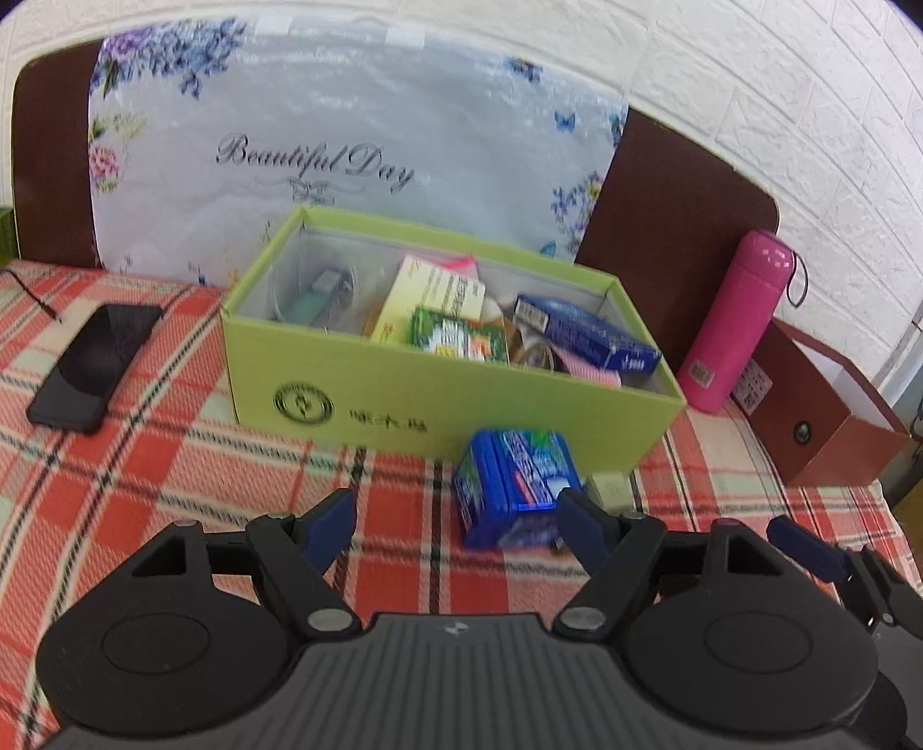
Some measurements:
Question: How wide is the blue packet, so I know how far to open the claw in centimeters? Just the number.
Answer: 7.2

Question: whats closer to the camera the pink bottle or the green open box
Answer: green open box

Question: I'd like to know which is nearer the camera: the floral plastic bag or the black phone.
Answer: black phone

Question: What is the distance between the camera and the blue packet in centimeters? Just the number.
Answer: 21.0

